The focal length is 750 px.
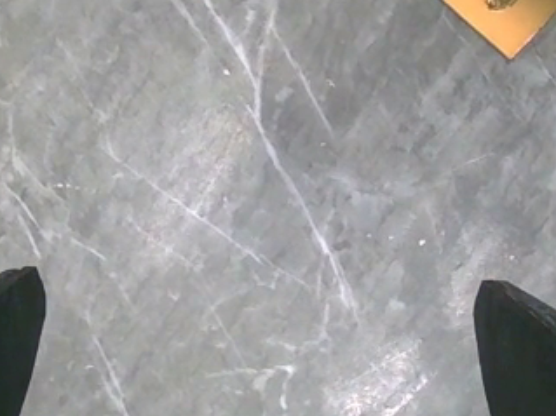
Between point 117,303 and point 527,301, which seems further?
point 117,303

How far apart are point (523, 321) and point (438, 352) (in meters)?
0.268

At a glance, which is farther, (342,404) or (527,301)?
(342,404)

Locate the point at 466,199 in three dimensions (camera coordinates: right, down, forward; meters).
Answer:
(0.092, -0.004, 0.365)

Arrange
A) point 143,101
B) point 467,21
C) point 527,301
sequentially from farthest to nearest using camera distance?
point 143,101 > point 467,21 > point 527,301

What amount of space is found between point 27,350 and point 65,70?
0.830 ft

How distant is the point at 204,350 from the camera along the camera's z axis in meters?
0.390

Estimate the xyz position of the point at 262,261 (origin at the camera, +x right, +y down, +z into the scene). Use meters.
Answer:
(-0.008, 0.027, 0.379)

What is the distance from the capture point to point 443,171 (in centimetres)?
36.3

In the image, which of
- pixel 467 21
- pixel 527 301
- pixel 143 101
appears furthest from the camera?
pixel 143 101

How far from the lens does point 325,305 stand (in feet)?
1.248

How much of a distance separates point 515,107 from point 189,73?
0.157m

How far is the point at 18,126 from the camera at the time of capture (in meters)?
0.376

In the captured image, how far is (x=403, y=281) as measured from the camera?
1.230 ft

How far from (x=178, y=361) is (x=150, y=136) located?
117 mm

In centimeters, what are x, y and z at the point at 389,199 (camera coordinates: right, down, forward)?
(5.5, -0.4, 36.8)

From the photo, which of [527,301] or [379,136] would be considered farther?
[379,136]

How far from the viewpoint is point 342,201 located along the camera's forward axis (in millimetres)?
370

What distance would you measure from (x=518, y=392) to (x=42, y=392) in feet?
1.086

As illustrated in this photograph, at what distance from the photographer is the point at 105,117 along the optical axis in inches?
14.64

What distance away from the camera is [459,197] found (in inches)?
14.37

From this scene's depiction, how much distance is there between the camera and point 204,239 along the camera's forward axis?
379 millimetres

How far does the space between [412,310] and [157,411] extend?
0.144 meters
